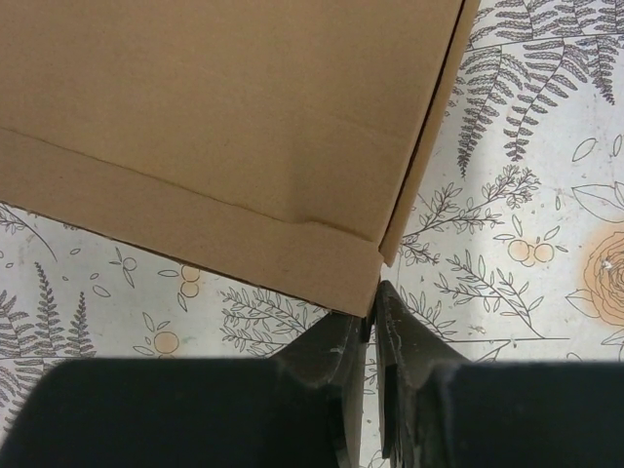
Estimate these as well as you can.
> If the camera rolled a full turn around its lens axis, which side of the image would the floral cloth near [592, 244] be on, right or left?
right
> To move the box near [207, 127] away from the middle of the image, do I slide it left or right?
left
